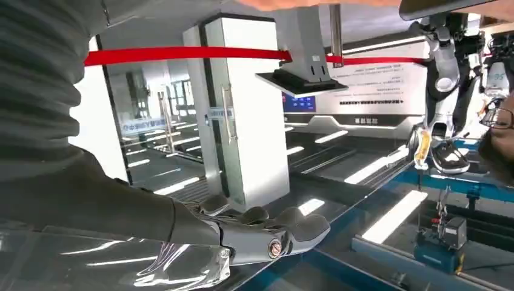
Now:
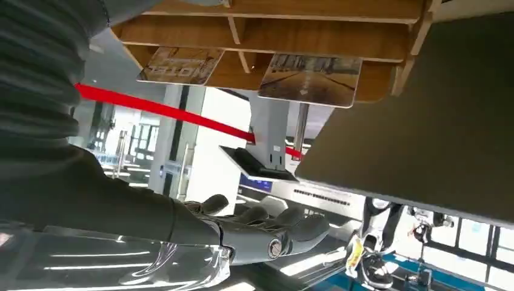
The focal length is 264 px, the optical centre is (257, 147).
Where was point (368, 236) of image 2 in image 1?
[436, 125]
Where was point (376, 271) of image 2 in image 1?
[447, 159]
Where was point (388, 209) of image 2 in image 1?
[456, 90]
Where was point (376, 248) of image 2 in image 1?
[447, 134]
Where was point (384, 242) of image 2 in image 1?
[455, 126]
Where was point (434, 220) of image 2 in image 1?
[510, 91]
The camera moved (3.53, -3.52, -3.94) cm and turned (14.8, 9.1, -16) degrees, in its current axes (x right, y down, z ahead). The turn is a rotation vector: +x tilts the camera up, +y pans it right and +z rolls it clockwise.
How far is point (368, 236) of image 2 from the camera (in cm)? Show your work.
Same point in image 1: (436, 125)
Lens distortion: small
With the camera's turn undone = (436, 125) rotated by (-14.8, -9.1, 16) degrees = (375, 234)
Disparity in x = 375 - 368 = 7 px, too small to triangulate
Depth ≈ 177.3 cm
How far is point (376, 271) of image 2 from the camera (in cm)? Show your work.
Same point in image 1: (447, 159)
Lens distortion: small
With the camera's turn undone = (447, 159) rotated by (-14.8, -9.1, 16) degrees = (381, 271)
Disparity in x = 381 - 376 = 5 px, too small to triangulate
Depth ≈ 196.3 cm
